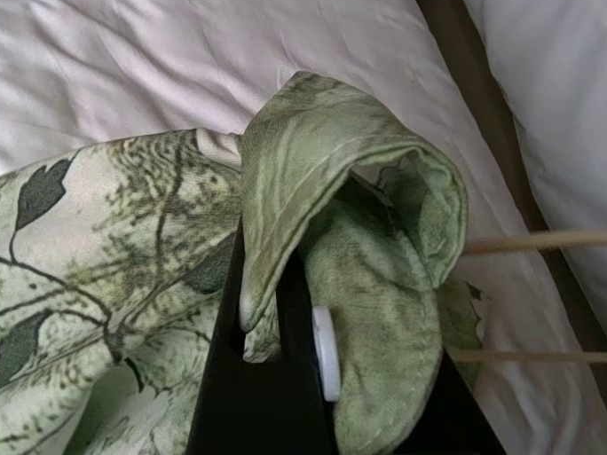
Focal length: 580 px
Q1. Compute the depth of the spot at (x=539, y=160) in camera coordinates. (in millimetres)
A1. 1010

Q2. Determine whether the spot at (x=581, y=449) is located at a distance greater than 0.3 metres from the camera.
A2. Yes.

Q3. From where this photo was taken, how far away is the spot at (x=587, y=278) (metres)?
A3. 0.996

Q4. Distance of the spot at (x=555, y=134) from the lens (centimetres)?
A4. 98.1

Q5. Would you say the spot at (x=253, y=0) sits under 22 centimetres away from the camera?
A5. No.

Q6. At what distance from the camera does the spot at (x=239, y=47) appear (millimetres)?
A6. 454

